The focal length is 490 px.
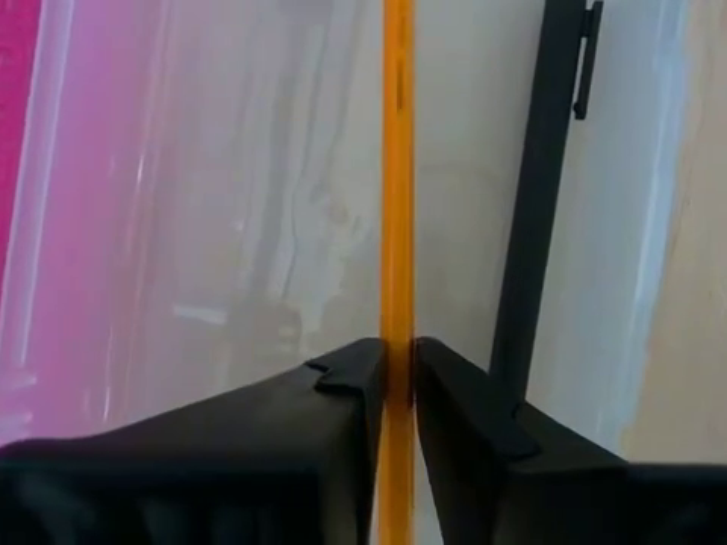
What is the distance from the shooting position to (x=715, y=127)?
12.8cm

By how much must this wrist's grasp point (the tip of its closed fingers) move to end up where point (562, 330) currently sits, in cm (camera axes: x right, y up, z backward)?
(4.5, 0.5, -2.1)

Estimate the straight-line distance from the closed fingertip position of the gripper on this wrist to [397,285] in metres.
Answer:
0.017

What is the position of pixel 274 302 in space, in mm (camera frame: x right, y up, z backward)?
(-25, -8, -139)

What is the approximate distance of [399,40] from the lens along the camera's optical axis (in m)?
0.124

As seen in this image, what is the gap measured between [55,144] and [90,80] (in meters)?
0.022

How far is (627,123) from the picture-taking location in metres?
0.131

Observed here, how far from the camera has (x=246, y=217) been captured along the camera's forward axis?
0.459ft

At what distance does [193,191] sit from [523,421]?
11.2cm

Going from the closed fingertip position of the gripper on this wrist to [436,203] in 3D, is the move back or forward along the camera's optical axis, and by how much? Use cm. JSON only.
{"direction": "forward", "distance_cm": 2.5}

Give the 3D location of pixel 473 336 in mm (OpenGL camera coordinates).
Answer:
(29, -17, -133)

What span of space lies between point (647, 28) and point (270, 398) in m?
0.136

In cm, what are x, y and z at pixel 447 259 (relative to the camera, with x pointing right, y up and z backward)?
(2.3, 0.3, -13.4)

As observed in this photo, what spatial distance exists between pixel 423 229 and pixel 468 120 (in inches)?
1.26

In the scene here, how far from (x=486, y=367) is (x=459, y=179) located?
0.168 feet

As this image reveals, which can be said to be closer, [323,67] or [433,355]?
[433,355]

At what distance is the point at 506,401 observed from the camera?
0.249 ft

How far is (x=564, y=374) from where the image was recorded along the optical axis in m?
0.131

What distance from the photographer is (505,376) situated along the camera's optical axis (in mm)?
130

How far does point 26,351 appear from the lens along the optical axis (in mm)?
146

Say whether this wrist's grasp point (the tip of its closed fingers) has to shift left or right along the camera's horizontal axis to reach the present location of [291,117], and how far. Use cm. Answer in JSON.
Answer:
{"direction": "left", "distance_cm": 2.8}

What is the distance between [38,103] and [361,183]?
10.5cm

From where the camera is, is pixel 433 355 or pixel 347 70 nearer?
pixel 433 355

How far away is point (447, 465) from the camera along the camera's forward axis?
80 millimetres

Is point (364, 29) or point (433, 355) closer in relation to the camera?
point (433, 355)
